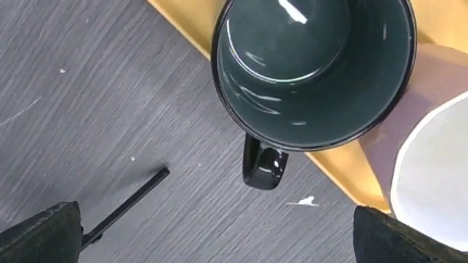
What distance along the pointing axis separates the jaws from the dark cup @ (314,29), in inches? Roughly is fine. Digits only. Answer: 6
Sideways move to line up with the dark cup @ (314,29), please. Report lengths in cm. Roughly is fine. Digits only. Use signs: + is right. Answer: 6
